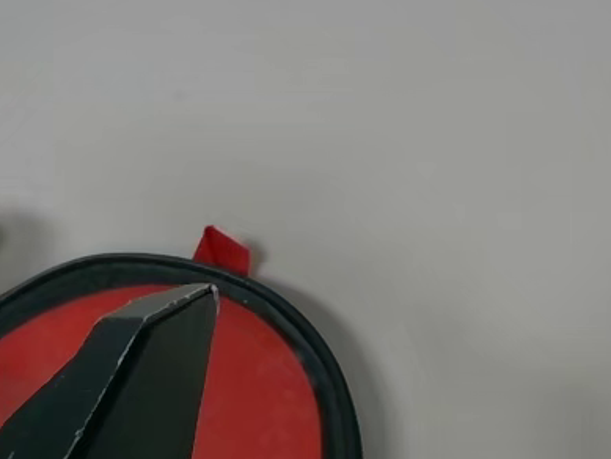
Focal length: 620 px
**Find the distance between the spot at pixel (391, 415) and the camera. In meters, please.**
0.209

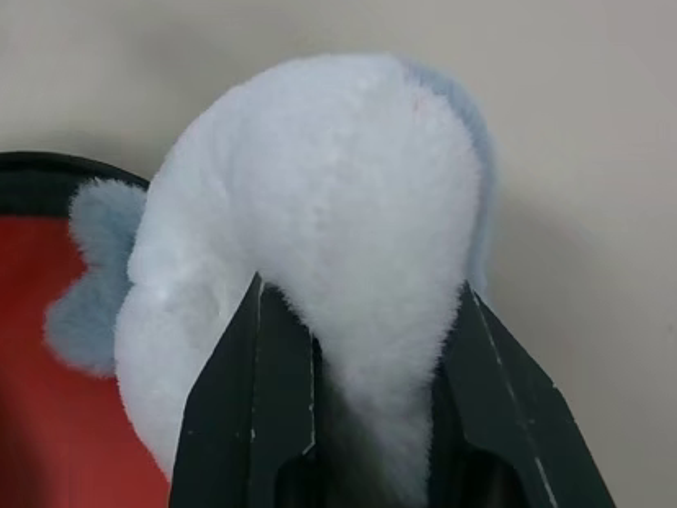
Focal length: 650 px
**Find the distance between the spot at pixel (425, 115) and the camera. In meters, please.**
0.070

